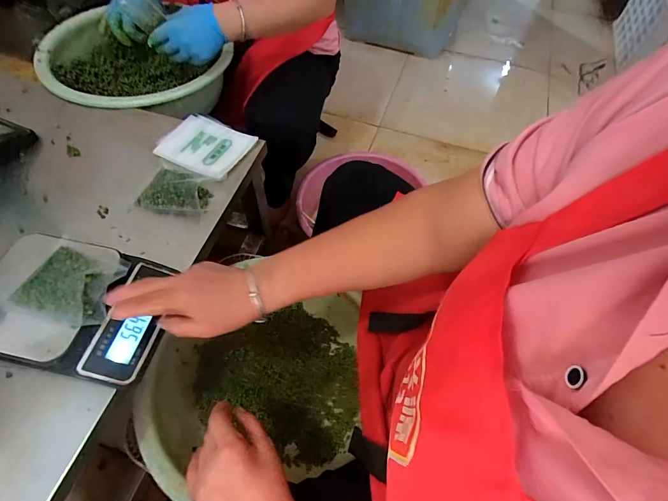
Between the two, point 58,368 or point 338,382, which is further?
point 338,382

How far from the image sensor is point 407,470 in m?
0.255

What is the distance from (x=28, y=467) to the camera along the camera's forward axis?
1.221 ft

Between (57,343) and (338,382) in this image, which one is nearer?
(57,343)

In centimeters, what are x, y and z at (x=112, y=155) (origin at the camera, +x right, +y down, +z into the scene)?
(-38.3, -16.5, 61.7)

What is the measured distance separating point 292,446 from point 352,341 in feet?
0.677

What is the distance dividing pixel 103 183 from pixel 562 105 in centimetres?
175.1

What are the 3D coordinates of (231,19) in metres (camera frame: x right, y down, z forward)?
(-0.187, -0.420, 0.650)

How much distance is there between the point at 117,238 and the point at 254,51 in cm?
53.0

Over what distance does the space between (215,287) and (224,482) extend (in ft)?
0.574

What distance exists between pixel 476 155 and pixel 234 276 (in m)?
1.093

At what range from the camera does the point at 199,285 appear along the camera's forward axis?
348 mm

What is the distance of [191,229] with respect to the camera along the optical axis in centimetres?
52.8

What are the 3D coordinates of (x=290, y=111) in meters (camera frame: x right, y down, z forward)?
(-0.117, -0.371, 0.955)

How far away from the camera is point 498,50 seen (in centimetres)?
186.8

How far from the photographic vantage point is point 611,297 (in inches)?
6.64

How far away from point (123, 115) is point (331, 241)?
0.545 m

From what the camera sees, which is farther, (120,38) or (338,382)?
(120,38)

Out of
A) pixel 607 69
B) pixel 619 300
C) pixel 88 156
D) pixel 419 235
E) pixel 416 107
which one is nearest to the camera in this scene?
pixel 619 300

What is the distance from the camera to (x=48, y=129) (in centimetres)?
63.8

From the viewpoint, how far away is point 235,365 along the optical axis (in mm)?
617

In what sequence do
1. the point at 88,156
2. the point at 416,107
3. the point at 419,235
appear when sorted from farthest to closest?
the point at 416,107 > the point at 88,156 > the point at 419,235

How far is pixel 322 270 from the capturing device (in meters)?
0.369
